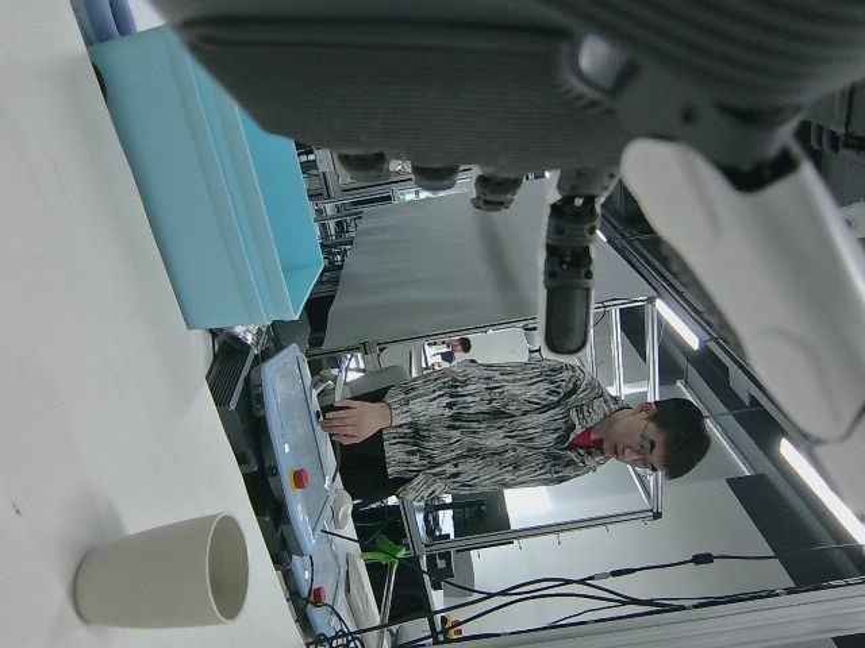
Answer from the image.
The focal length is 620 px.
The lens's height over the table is 12.1 inches.
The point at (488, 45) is 12.4 inches above the table.
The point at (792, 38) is 13.5 inches above the table.
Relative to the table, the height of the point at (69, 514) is 0.0 inches.
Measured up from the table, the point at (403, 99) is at 12.0 inches.
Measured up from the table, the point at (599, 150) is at 13.0 inches.
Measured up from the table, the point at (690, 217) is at 13.4 inches.
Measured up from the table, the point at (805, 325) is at 13.9 inches.
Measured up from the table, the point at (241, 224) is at 3.7 inches.
